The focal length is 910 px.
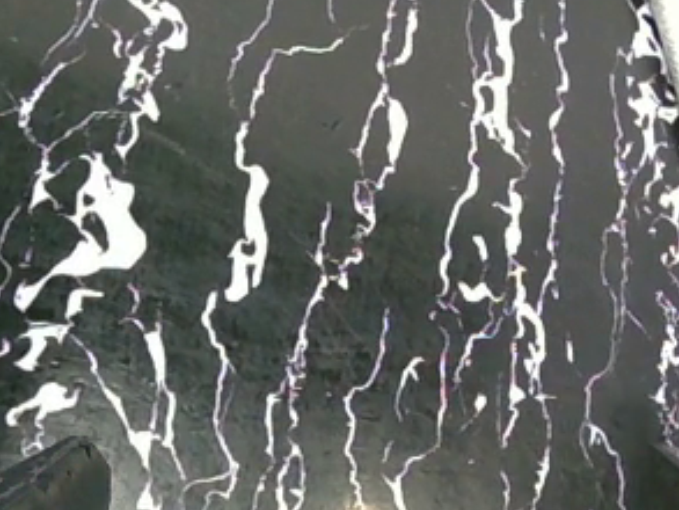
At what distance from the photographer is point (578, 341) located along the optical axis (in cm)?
42.1

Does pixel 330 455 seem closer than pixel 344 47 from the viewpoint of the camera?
Yes

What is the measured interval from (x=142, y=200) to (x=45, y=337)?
58 mm

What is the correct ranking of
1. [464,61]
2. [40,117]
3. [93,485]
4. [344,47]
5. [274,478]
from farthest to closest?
[464,61] → [344,47] → [274,478] → [40,117] → [93,485]

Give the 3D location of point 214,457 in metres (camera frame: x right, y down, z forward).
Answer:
(-0.045, 0.073, 0.322)

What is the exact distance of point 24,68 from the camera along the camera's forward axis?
0.308 meters

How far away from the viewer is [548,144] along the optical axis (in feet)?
1.404

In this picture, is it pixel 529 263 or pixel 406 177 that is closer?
pixel 406 177

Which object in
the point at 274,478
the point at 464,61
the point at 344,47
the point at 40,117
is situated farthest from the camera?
the point at 464,61

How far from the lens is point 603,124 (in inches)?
17.71

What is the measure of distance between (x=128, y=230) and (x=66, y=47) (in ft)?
0.211

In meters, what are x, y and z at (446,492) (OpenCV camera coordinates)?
(0.045, 0.100, 0.371)

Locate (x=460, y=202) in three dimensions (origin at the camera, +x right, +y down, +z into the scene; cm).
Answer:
(5.3, -2.2, 39.6)

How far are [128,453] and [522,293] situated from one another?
0.191 meters

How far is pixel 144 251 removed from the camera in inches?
12.60

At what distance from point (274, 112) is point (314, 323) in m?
0.082

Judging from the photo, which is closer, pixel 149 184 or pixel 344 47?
pixel 149 184

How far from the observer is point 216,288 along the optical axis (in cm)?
33.2

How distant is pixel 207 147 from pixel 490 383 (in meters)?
0.158

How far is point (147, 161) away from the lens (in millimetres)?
326

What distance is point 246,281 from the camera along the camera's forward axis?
0.338m

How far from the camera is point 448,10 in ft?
1.335

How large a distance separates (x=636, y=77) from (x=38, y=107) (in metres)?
0.300
